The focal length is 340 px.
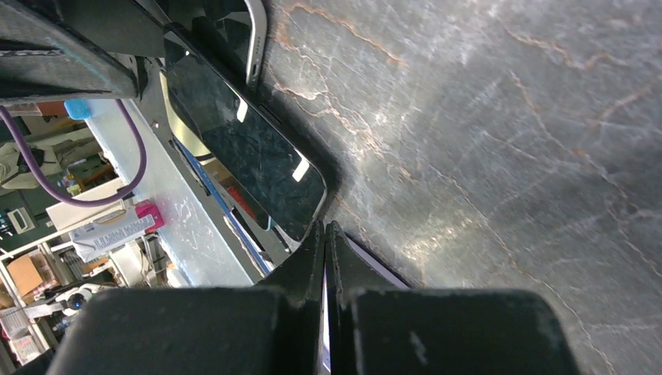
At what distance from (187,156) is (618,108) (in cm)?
32.3

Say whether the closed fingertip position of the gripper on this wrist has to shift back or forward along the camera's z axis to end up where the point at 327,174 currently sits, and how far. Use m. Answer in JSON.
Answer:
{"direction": "forward", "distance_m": 0.019}

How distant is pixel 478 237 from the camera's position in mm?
127

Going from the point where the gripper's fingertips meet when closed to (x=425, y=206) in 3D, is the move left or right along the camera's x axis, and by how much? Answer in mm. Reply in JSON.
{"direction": "right", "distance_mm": 41}

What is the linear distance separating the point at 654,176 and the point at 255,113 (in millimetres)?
160

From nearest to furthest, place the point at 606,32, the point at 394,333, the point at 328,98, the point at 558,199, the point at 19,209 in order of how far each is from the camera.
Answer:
the point at 394,333 < the point at 606,32 < the point at 558,199 < the point at 328,98 < the point at 19,209

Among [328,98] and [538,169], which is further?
[328,98]

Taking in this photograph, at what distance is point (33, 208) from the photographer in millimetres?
5226

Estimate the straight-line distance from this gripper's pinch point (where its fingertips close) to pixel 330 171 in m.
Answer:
0.034

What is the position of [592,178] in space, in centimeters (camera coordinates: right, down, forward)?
(7.2, -0.3, 9.1)

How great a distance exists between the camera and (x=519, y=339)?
3.2cm

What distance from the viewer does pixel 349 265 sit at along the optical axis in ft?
0.308

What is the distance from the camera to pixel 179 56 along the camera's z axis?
20.6 cm

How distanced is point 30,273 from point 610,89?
348.9cm

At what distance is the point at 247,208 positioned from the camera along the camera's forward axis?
0.263 meters

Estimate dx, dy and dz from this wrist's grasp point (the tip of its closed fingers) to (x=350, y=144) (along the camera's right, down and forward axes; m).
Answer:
(0.012, -0.037, 0.007)

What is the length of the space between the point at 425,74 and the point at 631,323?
0.099 metres

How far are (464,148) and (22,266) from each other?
3500 millimetres

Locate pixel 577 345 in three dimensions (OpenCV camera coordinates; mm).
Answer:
(86, 54, 116)

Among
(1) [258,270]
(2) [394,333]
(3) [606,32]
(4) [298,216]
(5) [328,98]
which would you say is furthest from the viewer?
(1) [258,270]

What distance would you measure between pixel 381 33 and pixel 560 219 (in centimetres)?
8.5

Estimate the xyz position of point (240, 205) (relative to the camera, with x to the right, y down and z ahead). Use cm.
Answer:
(-7.7, 1.5, 29.3)

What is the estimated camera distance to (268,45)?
0.170 m

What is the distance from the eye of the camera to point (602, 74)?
8.0 cm

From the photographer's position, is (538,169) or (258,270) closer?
(538,169)

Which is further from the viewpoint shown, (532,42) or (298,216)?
(298,216)

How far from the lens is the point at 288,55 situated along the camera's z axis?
16.2 cm
